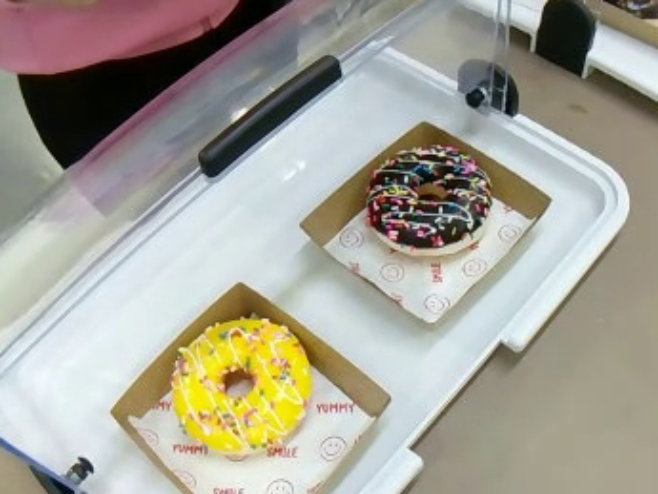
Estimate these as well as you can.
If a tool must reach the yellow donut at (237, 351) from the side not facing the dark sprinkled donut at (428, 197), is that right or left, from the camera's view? left
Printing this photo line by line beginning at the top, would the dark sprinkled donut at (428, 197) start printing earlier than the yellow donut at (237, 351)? yes
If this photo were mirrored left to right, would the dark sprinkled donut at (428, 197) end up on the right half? no
